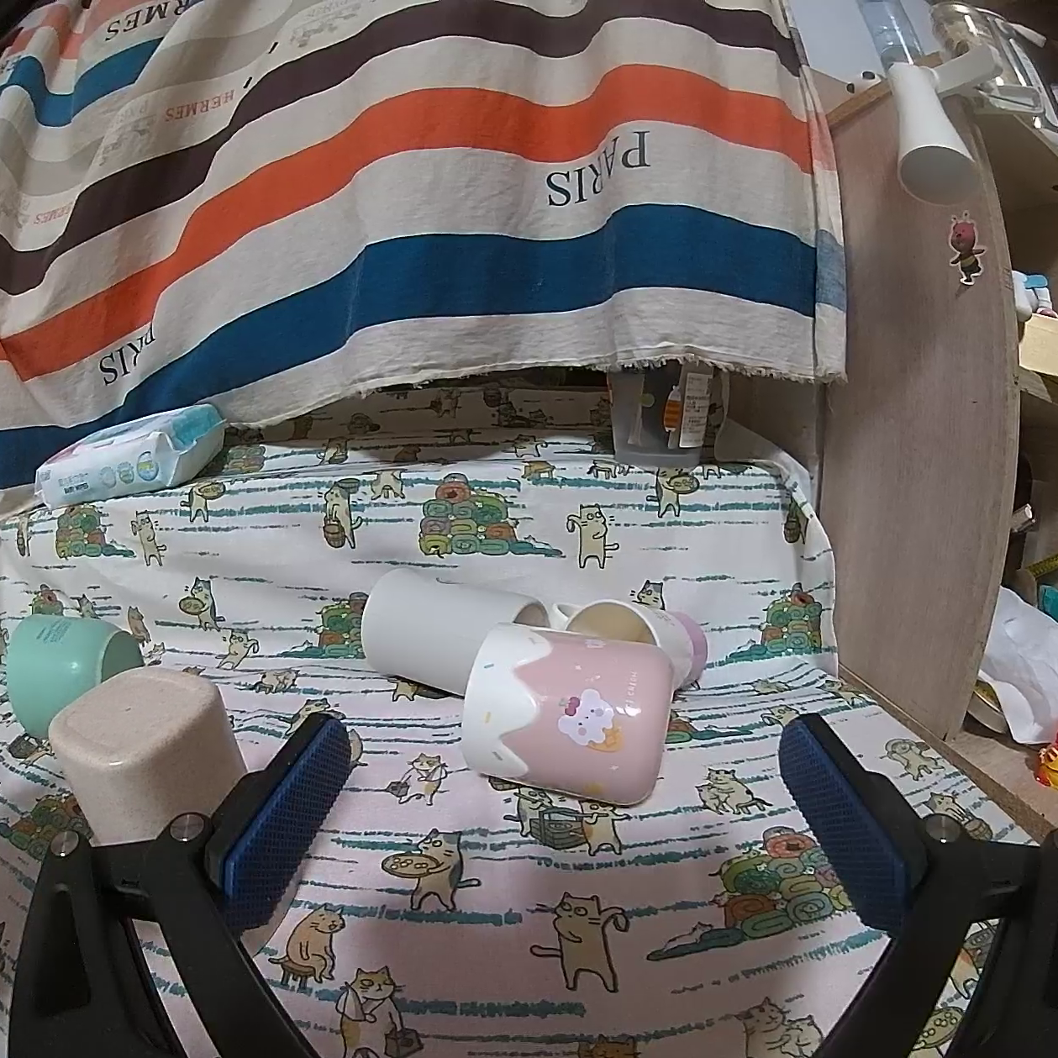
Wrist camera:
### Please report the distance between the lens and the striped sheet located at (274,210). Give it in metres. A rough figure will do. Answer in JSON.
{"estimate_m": 0.31}

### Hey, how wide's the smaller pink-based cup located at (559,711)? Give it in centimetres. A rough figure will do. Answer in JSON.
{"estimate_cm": 9}

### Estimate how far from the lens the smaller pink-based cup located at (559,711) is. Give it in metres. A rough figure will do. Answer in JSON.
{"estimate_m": 0.22}

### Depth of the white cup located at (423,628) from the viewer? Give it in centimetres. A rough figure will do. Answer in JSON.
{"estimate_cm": 33}

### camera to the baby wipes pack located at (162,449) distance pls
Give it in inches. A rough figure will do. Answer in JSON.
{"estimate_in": 13}

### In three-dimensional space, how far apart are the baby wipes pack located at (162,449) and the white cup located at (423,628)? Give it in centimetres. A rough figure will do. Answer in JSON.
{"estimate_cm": 29}

